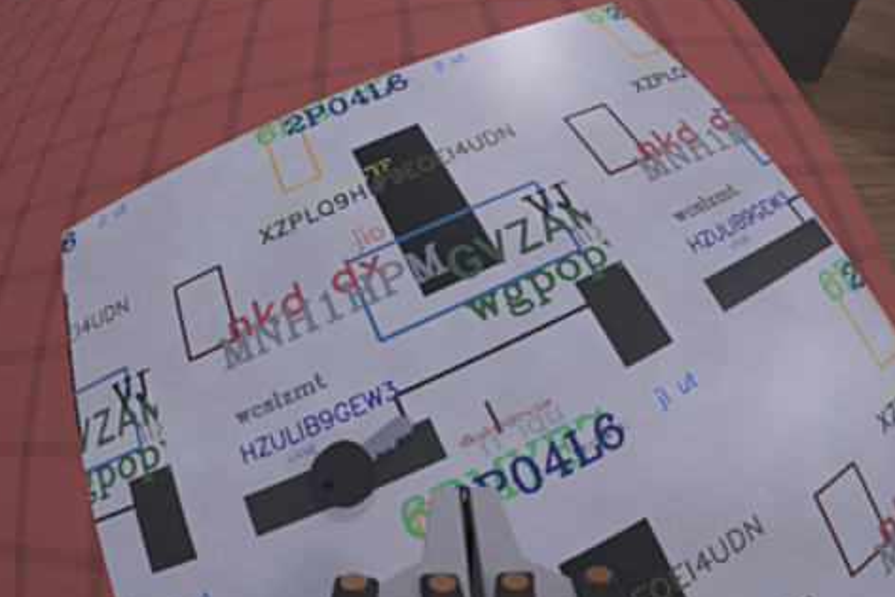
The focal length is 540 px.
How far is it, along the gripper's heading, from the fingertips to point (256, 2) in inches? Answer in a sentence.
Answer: Only counting the approach direction, point (256, 2) is forward of the fingertip plane by 10.5 inches.
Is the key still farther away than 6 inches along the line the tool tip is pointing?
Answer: Nope.
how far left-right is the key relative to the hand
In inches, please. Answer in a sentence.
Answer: The lateral shift required before the jaws line up with the key is 1.3 inches left.
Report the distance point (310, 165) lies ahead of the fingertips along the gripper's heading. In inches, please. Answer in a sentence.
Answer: In the pointing direction, the distance still to close between the jaws and point (310, 165) is 6.2 inches.
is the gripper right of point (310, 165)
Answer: Yep.
